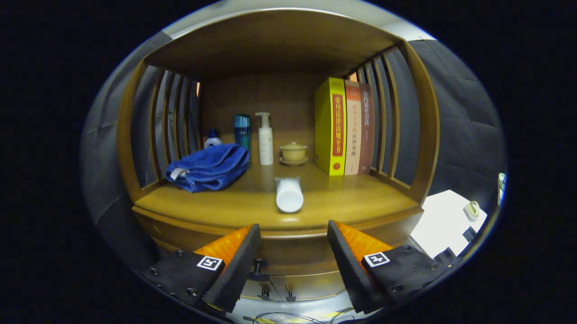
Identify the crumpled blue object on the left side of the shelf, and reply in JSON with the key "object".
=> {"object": "towel"}
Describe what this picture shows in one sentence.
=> A wide-angle view over two orange-and-black gripper fingers shows a wooden shelf holding a blue cloth, some bottles, a small lidded pot, a white tube-like container and a few upright books.
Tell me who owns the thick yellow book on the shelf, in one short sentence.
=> I can't tell from the photo who owns it.
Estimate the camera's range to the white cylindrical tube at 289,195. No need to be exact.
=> 0.19 meters
